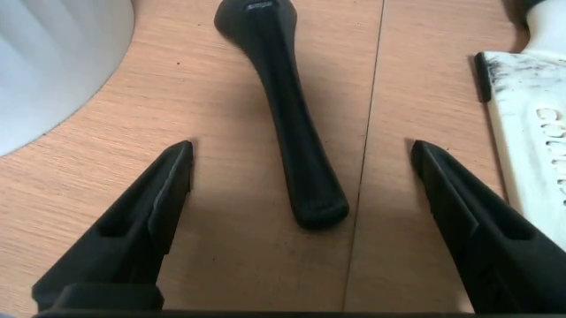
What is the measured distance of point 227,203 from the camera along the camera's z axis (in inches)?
5.11

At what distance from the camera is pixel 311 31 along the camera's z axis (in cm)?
17.0

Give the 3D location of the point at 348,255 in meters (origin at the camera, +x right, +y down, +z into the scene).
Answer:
(0.028, 0.041, 0.121)

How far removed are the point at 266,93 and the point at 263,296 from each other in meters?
0.092

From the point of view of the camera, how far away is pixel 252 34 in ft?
0.485

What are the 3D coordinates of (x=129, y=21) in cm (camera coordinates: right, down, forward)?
(-8.6, -7.8, 16.4)

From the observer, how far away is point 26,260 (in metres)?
0.124

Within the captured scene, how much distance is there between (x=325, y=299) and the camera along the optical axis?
0.378 ft

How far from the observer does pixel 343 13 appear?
174 millimetres

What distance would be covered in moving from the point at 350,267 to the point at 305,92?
0.291 feet

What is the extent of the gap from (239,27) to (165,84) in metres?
0.049

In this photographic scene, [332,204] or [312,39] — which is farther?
[312,39]

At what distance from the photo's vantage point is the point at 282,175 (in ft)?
0.442

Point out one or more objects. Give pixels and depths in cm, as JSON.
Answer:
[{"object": "black utensil", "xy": [281, 115], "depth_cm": 13.6}, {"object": "white knife", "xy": [529, 124], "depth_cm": 13.5}, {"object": "white holder", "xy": [52, 62], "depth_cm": 13.0}]

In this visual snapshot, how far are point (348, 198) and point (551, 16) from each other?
151 millimetres

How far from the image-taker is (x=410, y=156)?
0.451ft

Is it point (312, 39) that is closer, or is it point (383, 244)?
point (383, 244)
